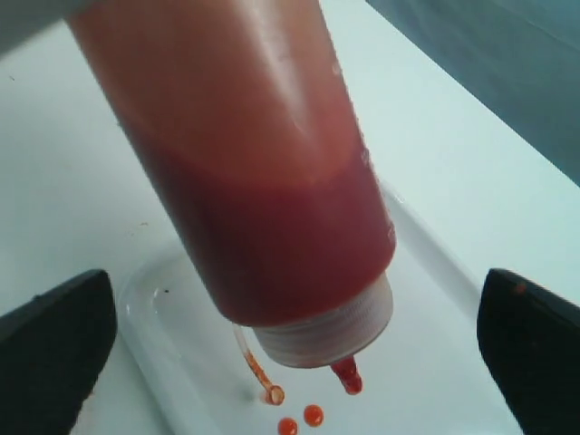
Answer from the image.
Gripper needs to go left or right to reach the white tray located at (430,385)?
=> Right.
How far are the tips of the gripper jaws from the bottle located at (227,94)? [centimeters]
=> Around 6.4 cm.
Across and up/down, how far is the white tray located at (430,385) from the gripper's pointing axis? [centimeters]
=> 8.2 cm to the right; 12.1 cm down.
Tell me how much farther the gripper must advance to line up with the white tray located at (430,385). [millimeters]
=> Around 108 mm.
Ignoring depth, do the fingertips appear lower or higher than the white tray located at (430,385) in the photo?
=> Higher.
